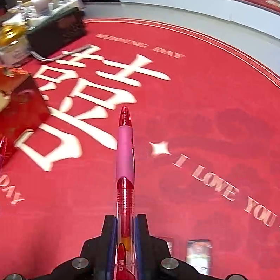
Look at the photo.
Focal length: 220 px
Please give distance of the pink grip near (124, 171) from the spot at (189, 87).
Around 10.4 inches.
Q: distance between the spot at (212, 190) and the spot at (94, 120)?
It's about 7.7 inches.
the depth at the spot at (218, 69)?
14.9 inches from the camera.
